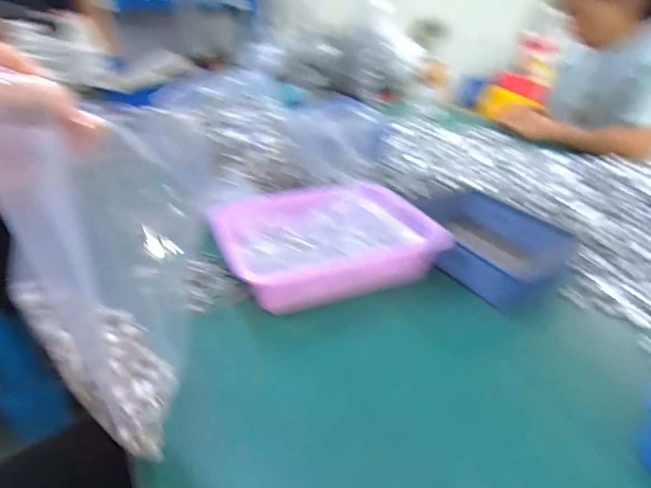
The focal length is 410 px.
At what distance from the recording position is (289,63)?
5.407 feet

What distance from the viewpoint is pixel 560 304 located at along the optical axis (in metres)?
0.57

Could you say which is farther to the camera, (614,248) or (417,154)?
(417,154)

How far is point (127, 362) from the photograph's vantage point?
345 mm

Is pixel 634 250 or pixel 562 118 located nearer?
pixel 634 250

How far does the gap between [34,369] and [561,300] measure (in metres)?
1.52

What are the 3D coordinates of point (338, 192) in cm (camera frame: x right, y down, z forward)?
(2.2, -8.6, 68.4)

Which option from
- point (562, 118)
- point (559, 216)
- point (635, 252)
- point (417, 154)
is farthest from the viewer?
point (562, 118)

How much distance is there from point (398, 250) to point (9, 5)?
2.637 feet

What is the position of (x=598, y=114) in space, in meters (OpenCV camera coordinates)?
(0.734, -0.350, 1.101)

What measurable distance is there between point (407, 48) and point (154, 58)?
0.92 meters

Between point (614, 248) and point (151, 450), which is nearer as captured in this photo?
point (151, 450)

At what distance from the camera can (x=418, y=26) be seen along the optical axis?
2.58 metres

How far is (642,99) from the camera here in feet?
3.33

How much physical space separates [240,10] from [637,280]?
2.14m

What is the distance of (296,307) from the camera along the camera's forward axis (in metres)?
0.55

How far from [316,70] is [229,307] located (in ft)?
4.78

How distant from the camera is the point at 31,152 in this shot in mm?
482

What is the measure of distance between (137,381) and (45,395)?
1338 millimetres

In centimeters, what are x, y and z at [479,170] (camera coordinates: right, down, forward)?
(33.5, -16.0, 89.1)

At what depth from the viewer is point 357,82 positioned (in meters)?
1.42

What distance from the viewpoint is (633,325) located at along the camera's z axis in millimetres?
543

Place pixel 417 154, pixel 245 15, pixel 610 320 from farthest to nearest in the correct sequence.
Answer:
pixel 245 15 > pixel 417 154 > pixel 610 320
